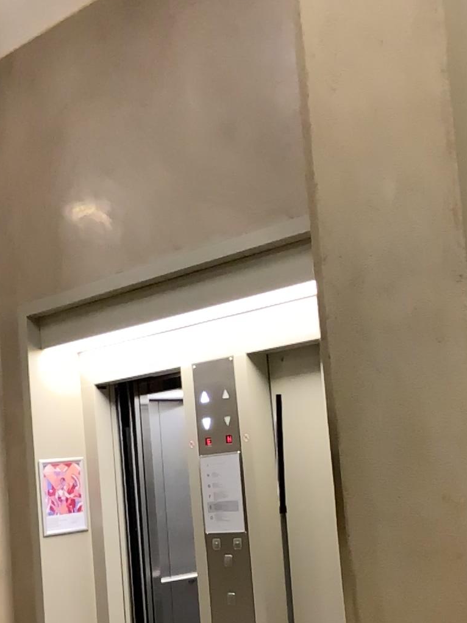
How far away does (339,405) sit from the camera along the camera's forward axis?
3.09 m

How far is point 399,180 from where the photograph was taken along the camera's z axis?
118 inches

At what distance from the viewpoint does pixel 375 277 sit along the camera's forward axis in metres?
3.03

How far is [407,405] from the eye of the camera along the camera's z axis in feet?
9.56

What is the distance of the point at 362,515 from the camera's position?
297 centimetres

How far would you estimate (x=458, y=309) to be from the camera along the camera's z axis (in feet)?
9.32

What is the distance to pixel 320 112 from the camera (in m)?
3.20

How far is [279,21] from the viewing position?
4.55m
